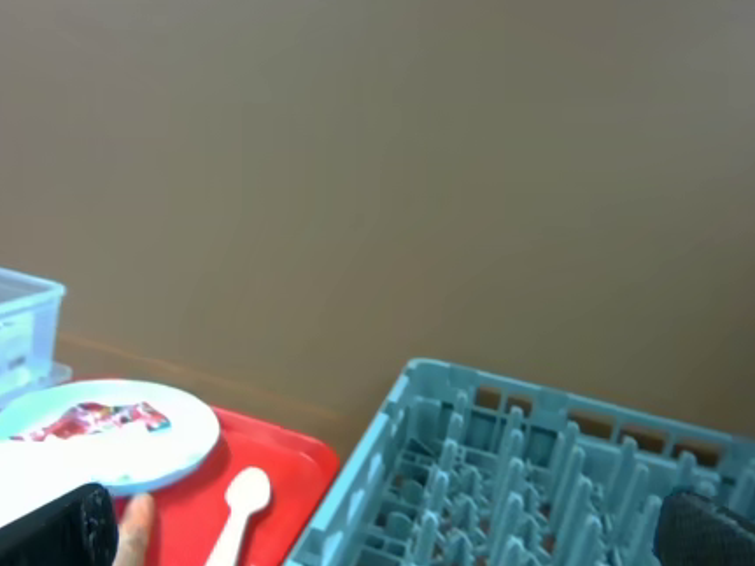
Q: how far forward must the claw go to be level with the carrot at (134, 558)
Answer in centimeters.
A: 18.0 cm
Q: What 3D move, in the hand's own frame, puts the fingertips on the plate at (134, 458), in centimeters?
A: left: 21.2 cm, then down: 24.0 cm, then forward: 30.2 cm
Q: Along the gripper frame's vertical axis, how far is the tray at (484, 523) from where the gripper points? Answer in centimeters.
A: down: 30.4 cm
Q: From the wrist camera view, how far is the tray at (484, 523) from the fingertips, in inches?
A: 17.1 in
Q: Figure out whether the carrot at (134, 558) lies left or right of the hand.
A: left
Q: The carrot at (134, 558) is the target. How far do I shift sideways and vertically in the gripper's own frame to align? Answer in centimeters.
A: left: 15.8 cm, then down: 21.6 cm
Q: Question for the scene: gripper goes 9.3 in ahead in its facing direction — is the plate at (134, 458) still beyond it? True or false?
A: true
